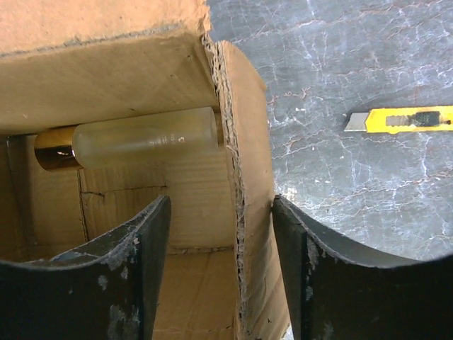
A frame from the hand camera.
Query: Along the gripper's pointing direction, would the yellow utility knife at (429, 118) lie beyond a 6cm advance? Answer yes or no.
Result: Yes.
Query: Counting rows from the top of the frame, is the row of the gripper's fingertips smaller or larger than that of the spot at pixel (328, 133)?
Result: Larger.
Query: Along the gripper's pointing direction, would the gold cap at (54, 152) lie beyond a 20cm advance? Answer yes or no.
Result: No.
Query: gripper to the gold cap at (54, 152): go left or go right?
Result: Left.
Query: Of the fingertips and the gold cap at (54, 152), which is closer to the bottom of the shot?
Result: The fingertips.
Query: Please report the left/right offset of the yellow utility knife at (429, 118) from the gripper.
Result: Right: 19.7cm.
